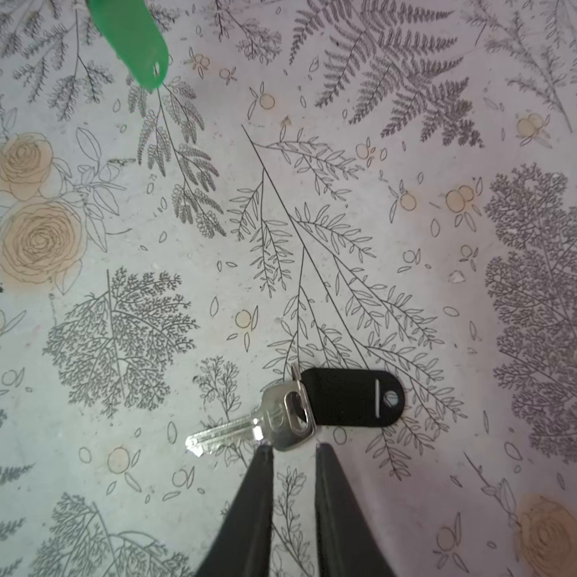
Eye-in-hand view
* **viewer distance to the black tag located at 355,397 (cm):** 13.8
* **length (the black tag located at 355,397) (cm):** 4.2
